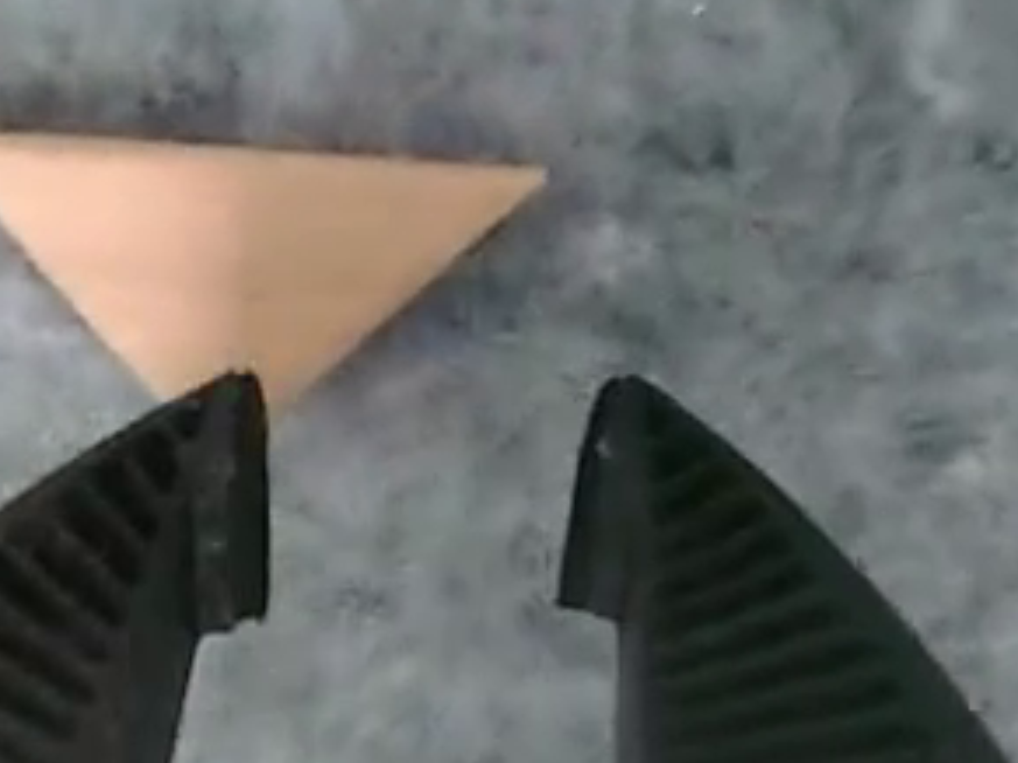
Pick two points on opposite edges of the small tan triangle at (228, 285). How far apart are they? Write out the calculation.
Actual span ≈ 1.8 cm
Edge pixels: (223, 372), (238, 148)
Span in the image = √((238 - 223)² + (372 - 148)²) = 225 px
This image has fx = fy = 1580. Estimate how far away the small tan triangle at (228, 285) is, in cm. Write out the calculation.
Distance from the camera = focal length · actual span / span in the image = 1580 · 1.8 / 225 = 12.6 cm
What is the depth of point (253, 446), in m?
0.13
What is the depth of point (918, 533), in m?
0.14
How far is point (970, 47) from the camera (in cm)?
13.2
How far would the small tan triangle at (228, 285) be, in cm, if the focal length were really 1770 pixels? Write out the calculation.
Distance from the camera = focal length · actual span / span in the image = 1770 · 1.8 / 225 = 14.2 cm
